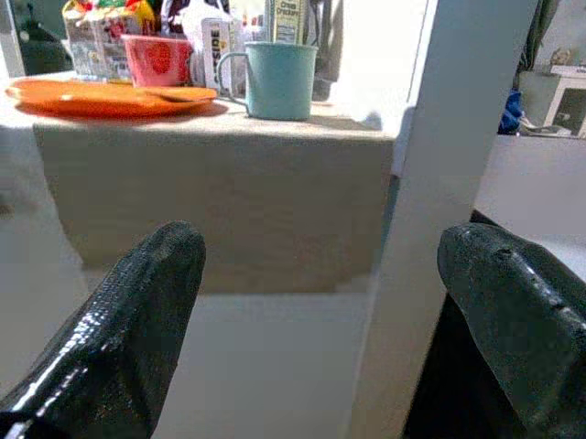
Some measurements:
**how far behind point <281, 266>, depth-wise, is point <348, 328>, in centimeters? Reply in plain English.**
Estimated 6.1 cm.

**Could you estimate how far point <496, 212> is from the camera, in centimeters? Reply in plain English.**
Around 42.4 cm.

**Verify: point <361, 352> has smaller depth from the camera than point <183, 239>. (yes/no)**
no

